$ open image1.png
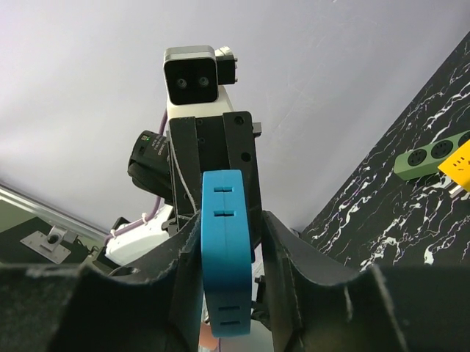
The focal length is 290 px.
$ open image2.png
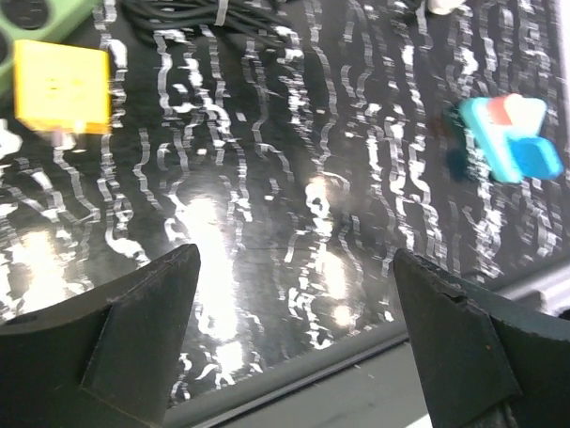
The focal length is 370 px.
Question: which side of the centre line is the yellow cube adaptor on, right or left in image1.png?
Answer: Right

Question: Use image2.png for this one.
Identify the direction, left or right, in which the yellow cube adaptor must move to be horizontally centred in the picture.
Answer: Right

